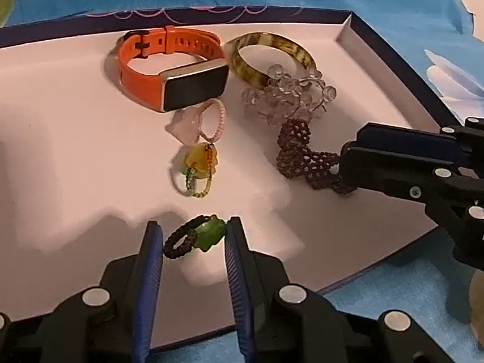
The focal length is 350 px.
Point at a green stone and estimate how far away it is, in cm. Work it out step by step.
Position in the image: (211, 231)
Edges: (194, 244), (225, 222)
Apparent size = √((225 - 194)² + (244 - 222)²) = 38 px
True size ≈ 1.4 cm
Depth = focal length · true size / apparent size = 350 · 1.4 / 38 = 12.9 cm
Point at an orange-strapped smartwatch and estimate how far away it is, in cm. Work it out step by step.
Position in the image: (192, 83)
Edges: (119, 75), (227, 61)
Apparent size = √((227 - 119)² + (75 - 61)²) = 109 px
True size ≈ 6.0 cm
Depth = focal length · true size / apparent size = 350 · 6.0 / 109 = 19.3 cm
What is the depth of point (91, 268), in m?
0.130
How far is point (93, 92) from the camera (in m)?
0.195
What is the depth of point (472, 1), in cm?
46.2
